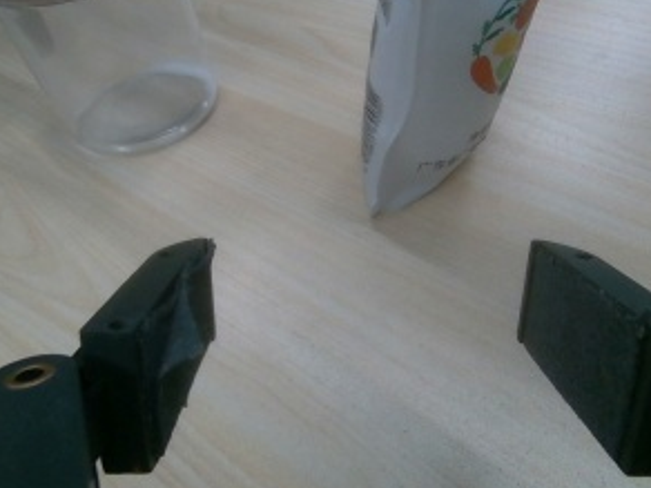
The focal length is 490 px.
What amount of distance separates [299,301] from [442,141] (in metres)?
0.078

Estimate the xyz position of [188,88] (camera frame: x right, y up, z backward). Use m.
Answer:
(-0.065, 0.074, -0.228)

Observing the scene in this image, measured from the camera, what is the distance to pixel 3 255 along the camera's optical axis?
0.205 m

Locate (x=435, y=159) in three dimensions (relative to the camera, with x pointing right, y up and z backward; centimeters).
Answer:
(4.1, 3.2, -18.1)

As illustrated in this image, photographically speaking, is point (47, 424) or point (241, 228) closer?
point (47, 424)

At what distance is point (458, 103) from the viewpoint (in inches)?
6.32

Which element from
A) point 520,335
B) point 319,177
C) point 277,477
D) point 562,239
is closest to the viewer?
point 520,335

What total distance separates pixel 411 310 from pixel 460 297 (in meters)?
0.018

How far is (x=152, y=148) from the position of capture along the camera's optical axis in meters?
0.236

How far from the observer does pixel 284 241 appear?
19.6 centimetres

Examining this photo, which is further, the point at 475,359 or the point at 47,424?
the point at 475,359

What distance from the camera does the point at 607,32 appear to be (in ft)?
0.869

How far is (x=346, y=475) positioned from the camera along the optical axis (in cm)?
14.1

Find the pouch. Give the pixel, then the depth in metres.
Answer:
(453, 79), 0.152 metres

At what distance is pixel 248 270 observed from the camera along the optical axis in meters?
0.189

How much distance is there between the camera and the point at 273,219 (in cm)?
20.4

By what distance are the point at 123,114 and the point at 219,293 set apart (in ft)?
0.328

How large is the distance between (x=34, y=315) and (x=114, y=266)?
3.4 centimetres
